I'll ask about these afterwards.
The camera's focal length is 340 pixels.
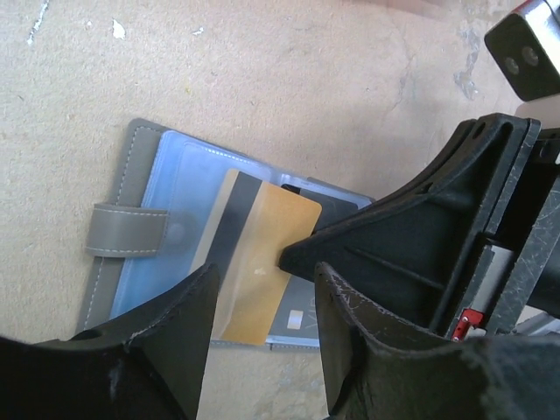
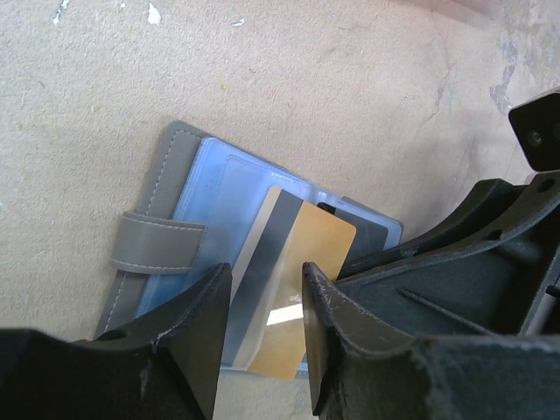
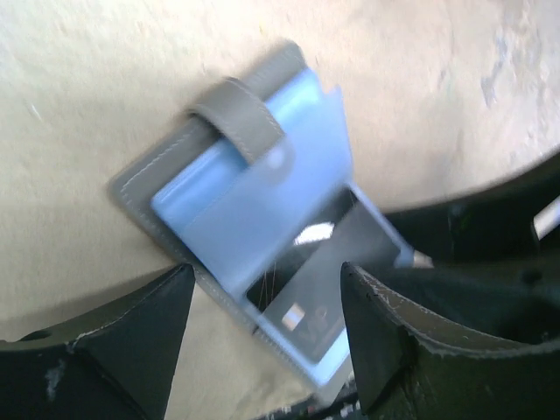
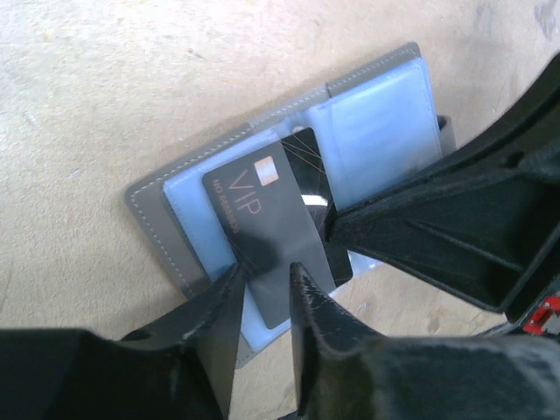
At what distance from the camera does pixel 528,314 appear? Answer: 13cm from the camera.
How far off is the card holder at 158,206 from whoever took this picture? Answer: 13cm from the camera.
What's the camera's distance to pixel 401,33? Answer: I'd estimate 18cm.
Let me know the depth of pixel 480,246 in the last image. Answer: 14cm or so.
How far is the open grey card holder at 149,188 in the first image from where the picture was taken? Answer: It's 16cm away.
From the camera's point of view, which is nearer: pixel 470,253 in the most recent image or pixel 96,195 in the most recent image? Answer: Pixel 96,195 in the most recent image is closest.
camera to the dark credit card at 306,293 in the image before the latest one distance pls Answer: It's about 18cm away.
